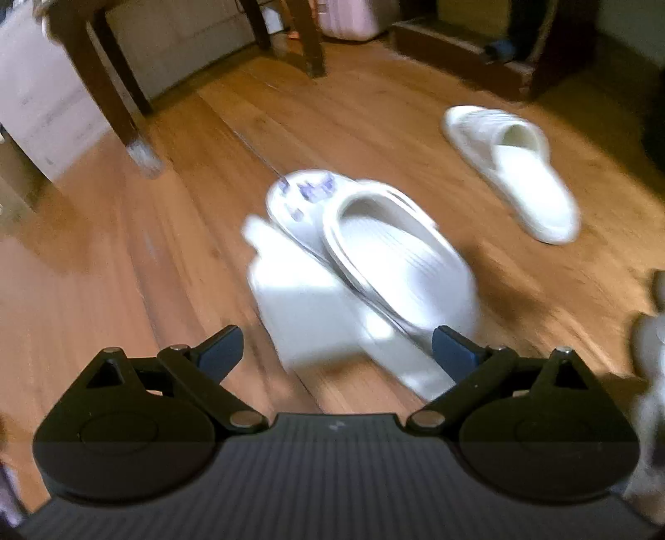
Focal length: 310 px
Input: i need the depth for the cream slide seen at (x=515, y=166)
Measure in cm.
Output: 34.0 cm
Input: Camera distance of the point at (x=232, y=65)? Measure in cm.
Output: 75.0 cm
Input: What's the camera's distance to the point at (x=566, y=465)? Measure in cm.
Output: 3.8 cm
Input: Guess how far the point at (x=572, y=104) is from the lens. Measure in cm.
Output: 45.2 cm
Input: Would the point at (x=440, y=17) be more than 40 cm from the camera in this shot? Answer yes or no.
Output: yes
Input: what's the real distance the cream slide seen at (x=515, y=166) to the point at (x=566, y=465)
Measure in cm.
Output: 39.0 cm
